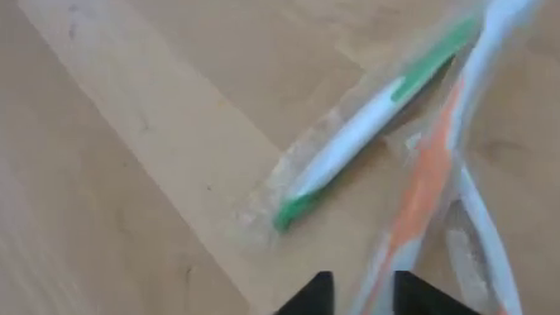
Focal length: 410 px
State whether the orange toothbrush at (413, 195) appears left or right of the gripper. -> Right.
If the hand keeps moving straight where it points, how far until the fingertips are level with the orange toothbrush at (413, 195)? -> 38 mm.
